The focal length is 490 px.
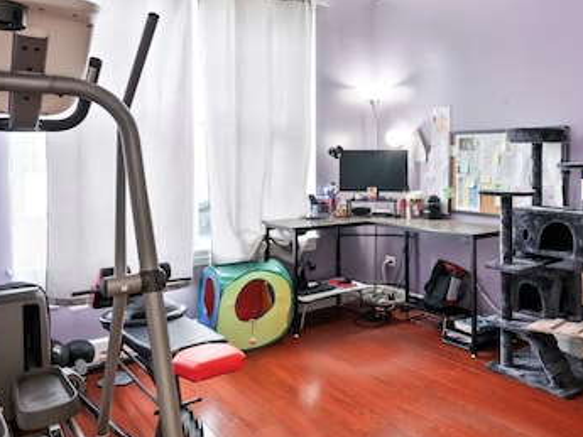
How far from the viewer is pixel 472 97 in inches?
129

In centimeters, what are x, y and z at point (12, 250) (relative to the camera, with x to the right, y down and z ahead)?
(-146, 15, 290)

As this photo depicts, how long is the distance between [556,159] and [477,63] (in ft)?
2.97

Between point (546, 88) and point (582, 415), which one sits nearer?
point (582, 415)

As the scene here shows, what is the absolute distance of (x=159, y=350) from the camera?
4.04ft

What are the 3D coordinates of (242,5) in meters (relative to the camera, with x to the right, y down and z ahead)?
(-0.33, -1.49, 3.39)

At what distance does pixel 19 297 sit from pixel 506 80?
2890mm

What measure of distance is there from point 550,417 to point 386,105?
262 centimetres

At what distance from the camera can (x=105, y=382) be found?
1.94m

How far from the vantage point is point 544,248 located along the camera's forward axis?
2613mm

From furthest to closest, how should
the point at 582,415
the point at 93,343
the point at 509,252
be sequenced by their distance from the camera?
the point at 93,343 > the point at 509,252 > the point at 582,415

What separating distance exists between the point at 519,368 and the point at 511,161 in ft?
4.17

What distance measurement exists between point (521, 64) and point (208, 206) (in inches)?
90.0

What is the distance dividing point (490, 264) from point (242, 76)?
2077 mm

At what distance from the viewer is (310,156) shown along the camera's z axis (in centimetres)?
384

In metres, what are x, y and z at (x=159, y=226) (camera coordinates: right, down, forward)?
(-0.79, 0.04, 3.24)

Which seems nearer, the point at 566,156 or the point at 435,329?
the point at 566,156

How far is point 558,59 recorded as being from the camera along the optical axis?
272 centimetres

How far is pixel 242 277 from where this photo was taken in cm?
314

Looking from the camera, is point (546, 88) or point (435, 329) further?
point (435, 329)

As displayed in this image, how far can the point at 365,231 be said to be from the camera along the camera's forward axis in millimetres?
4133

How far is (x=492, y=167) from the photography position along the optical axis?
3176mm

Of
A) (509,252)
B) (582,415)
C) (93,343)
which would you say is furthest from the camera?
(93,343)
